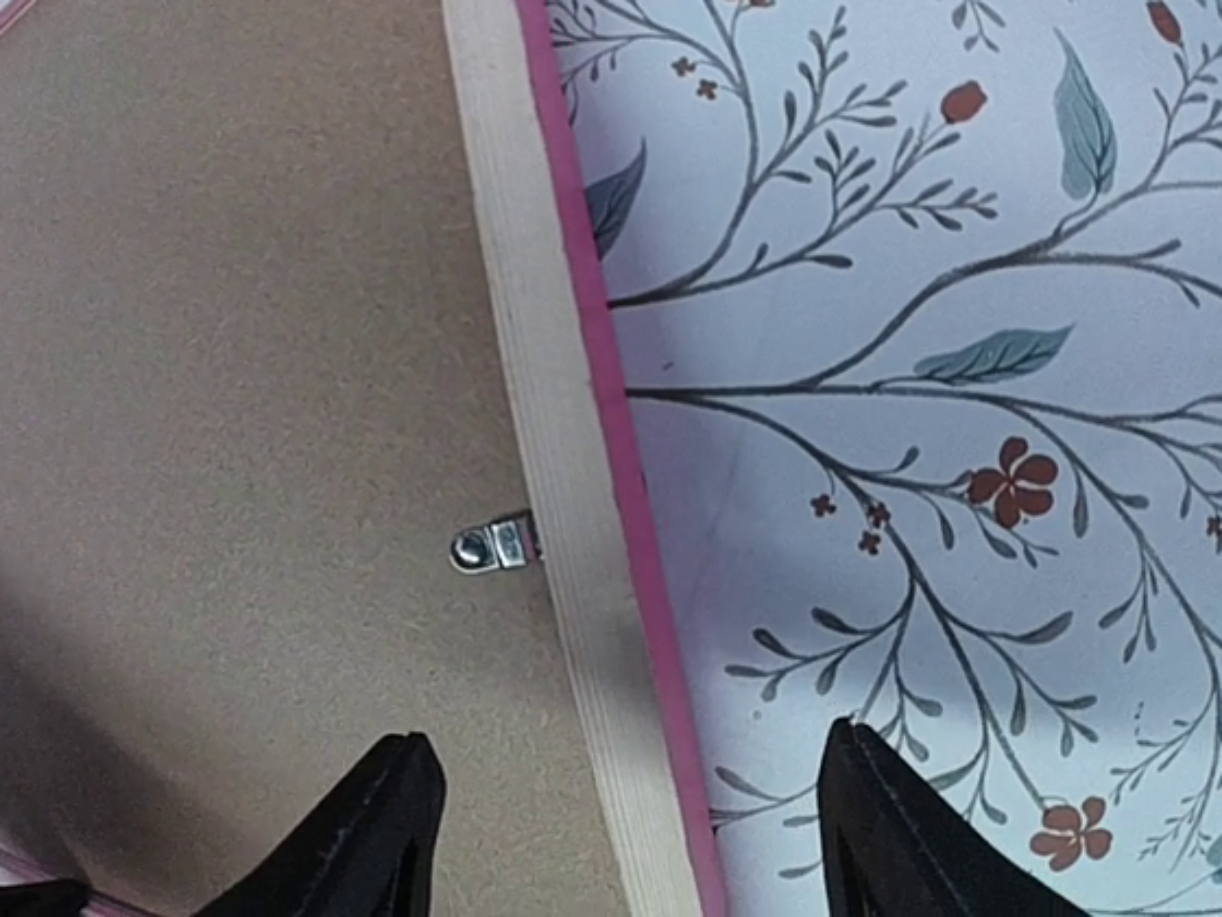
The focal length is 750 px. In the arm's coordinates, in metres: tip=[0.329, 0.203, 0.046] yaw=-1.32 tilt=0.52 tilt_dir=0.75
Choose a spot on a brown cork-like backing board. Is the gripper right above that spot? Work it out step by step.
Brown cork-like backing board: at (210, 409)
Where the gripper would land: (672, 687)
Offset right in the picture ≈ -0.108 m
Offset up in the picture ≈ 0.051 m
Picture right, in the arm's axes = (cos(yaw), sin(yaw)) = (cos(-1.32), sin(-1.32)) = (0.248, -0.969)
Picture up, in the arm's axes = (-sin(yaw), cos(yaw)) = (0.969, 0.248)
Move = offset right × picture right + offset up × picture up = -0.108 × (0.248, -0.969) + 0.051 × (0.969, 0.248) = (0.023, 0.117) m
New position = tip + move = (0.329, 0.203) + (0.023, 0.117) = (0.352, 0.320) m
Length of the move = √(0.023² + 0.117²) = 0.119 m
Lined up (within 0.02 m)? 0.119 ≥ 0.02, so no
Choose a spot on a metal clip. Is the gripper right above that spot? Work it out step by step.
Metal clip: at (502, 544)
Where the gripper would land: (672, 687)
Offset right in the picture ≈ -0.032 m
Offset up in the picture ≈ 0.025 m
Picture right, in the arm's axes = (cos(yaw), sin(yaw)) = (cos(-1.32), sin(-1.32)) = (0.248, -0.969)
Picture up, in the arm's axes = (-sin(yaw), cos(yaw)) = (0.969, 0.248)
Move = offset right × picture right + offset up × picture up = -0.032 × (0.248, -0.969) + 0.025 × (0.969, 0.248) = (0.016, 0.037) m
New position = tip + move = (0.329, 0.203) + (0.016, 0.037) = (0.345, 0.240) m
Length of the move = √(0.016² + 0.037²) = 0.040 m
Lined up (within 0.02 m)? 0.040 ≥ 0.02, so no
